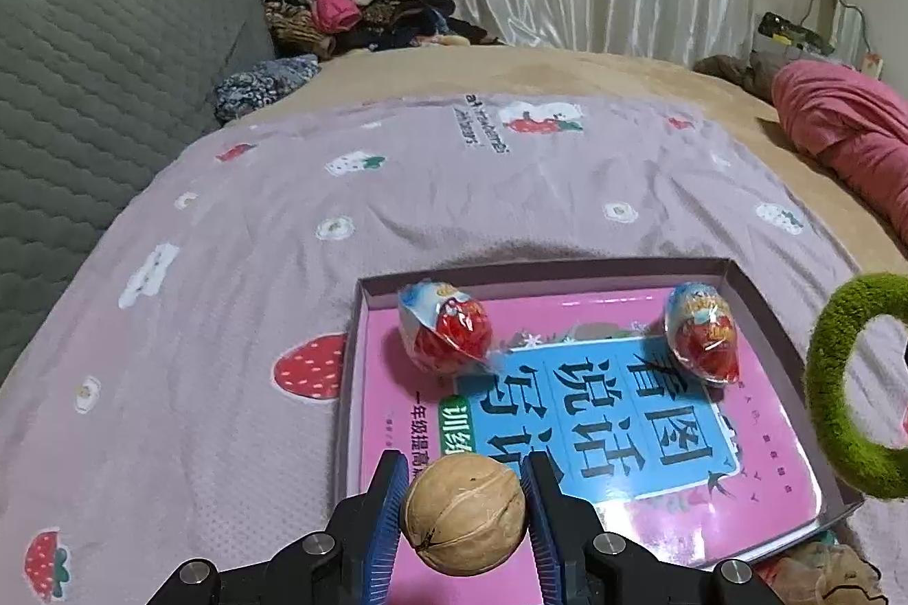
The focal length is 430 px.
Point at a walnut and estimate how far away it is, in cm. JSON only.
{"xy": [463, 515], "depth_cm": 9.5}
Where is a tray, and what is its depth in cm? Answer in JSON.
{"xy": [758, 315], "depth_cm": 27.8}
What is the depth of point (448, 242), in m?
0.346
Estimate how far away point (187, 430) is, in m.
0.238
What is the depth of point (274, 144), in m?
0.529
